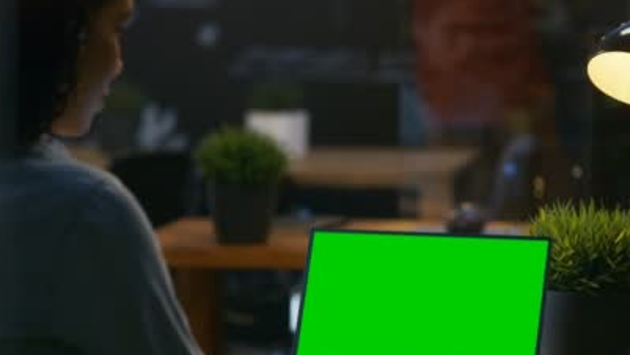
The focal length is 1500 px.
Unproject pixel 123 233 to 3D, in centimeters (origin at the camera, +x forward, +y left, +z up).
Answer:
(147, 19, -5)

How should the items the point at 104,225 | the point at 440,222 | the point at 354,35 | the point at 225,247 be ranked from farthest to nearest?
the point at 354,35 → the point at 440,222 → the point at 225,247 → the point at 104,225

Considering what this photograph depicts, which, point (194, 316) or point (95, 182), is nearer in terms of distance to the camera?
point (95, 182)

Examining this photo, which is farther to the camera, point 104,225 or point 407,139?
point 407,139

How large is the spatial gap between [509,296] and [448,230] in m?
1.79

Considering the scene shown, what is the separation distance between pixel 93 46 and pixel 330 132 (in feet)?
16.5

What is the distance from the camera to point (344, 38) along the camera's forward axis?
21.7 feet

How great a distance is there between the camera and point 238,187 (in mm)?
3894

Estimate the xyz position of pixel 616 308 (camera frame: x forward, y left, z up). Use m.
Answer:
(2.09, -0.42, -0.18)

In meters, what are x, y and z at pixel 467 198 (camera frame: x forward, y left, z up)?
(5.83, -0.59, -0.08)

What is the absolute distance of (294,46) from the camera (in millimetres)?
6653

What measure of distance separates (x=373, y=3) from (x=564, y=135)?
1.31 meters

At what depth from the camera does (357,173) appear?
5.89 m

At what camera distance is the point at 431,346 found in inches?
81.1

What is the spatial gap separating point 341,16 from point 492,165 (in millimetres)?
1216

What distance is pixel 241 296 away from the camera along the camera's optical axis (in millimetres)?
5855

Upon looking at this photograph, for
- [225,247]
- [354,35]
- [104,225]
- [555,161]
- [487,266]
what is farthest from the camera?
[354,35]

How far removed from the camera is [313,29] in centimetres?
663

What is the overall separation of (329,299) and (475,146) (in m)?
3.82

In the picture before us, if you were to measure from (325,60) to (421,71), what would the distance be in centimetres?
67

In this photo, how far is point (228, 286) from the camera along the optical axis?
20.0 feet

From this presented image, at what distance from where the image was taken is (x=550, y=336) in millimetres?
2112
